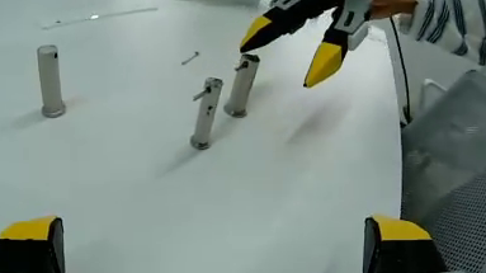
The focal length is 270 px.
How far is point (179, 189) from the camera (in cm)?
18.8
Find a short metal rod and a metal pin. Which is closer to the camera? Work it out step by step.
Short metal rod: pixel (249, 61), depth ≈ 25.4 cm
Metal pin: pixel (201, 140), depth ≈ 22.7 cm
Depths: 22.7 < 25.4
Closer: metal pin
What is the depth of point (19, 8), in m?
0.488
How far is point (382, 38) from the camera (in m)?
1.189
